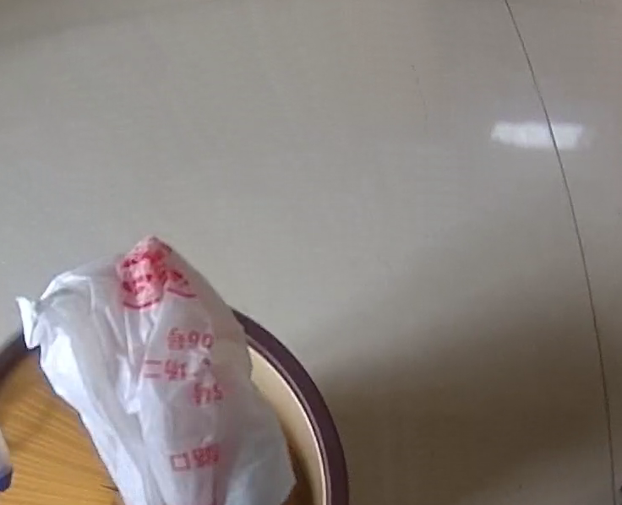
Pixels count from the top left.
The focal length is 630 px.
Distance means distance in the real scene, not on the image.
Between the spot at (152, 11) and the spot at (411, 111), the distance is 38.6 centimeters.
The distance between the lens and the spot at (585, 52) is 77.4 centimeters.
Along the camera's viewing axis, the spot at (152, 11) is 82.6 centimeters out.
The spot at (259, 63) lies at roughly 76.7 centimeters from the camera.
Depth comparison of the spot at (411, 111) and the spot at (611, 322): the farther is the spot at (411, 111).
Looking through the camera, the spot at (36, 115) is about 75.6 centimeters away.
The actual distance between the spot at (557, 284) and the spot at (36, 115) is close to 65.3 centimeters.
